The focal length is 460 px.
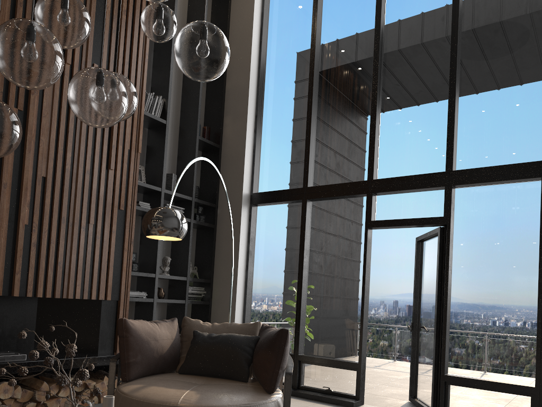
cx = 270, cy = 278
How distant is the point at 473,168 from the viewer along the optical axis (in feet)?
15.0

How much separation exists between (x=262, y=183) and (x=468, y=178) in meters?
2.66

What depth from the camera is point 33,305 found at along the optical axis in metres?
4.60

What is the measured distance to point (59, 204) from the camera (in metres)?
4.33

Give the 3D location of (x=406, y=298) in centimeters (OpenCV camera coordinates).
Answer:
(661, 95, 2256)

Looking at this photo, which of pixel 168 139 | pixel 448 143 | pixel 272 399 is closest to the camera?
pixel 272 399

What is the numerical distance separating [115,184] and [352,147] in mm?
2737

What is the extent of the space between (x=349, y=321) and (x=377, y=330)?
487cm

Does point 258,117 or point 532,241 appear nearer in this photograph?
point 532,241

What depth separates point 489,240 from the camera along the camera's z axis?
4.54 metres

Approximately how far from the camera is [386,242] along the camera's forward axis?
76.3ft

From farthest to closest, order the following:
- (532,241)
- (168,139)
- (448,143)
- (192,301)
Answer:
(192,301) > (168,139) > (448,143) > (532,241)

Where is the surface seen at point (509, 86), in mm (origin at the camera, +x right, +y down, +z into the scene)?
(2336, -1882, 4539)

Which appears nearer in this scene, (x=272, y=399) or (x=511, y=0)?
(x=272, y=399)

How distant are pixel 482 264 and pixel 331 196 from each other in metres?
1.84

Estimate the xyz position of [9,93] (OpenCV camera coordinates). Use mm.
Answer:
(-2218, -1575, 3927)

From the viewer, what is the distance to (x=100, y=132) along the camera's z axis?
4.65m

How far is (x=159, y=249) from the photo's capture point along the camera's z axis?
549cm

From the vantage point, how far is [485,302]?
4.52 meters

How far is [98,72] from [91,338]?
3.39 m

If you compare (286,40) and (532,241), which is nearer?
(532,241)

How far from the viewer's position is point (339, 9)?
5.74 m

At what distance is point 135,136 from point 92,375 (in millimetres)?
2554
